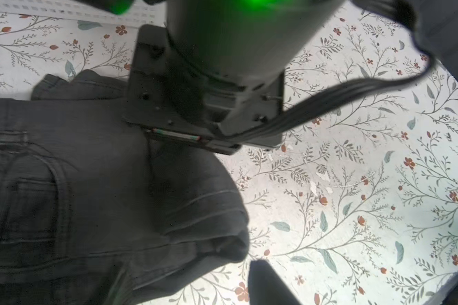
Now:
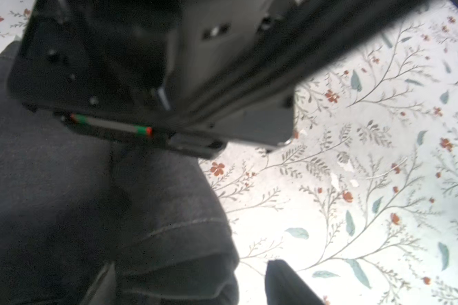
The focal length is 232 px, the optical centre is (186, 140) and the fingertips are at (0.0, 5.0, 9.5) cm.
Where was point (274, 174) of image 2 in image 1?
[264, 179]
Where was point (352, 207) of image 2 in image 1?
[326, 209]
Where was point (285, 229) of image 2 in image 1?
[271, 223]
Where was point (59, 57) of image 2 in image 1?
[148, 96]
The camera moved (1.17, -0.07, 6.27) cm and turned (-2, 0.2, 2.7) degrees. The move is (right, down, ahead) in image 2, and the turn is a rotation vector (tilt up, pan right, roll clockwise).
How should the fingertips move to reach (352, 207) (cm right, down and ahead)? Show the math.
Match in image 1: (326, 209)
Lens distortion: small
With the camera's turn undone = (326, 209) rotated by (2, -0.2, -2.7) degrees = (326, 194)
Shift in x = 326 - 352 = -26 px
Pixels from centre = 326 - 186 = 140 px
Depth = (focal length × move right - pixels from centre × move ahead) / shift = (232 × 1.17 - 140 × 6.27) / (-26) = (271.44 - 877.8) / (-26) = -606.36 / (-26) = 23.3 cm
Right of the camera ≈ 16.6 cm
Down from the camera ≈ 6.3 cm
From the fingertips = (right, down, depth) - fingertips = (16.6, 6.3, 23.3) - (0.0, 5.0, 9.5) = (16.6, 1.3, 13.8) cm
If I closed now, would that point be between the fingertips? no
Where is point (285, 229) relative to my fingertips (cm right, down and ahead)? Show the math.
Match in image 1: (271, 223)
Lens distortion: small, but non-square pixels can throw off triangulation
Estimated depth ≈ 21.6 cm
Right of the camera ≈ 9.1 cm
Down from the camera ≈ 7.8 cm
From the fingertips = (right, down, depth) - fingertips = (9.1, 7.8, 21.6) - (0.0, 5.0, 9.5) = (9.1, 2.8, 12.1) cm
If I closed now, would that point be between the fingertips? no
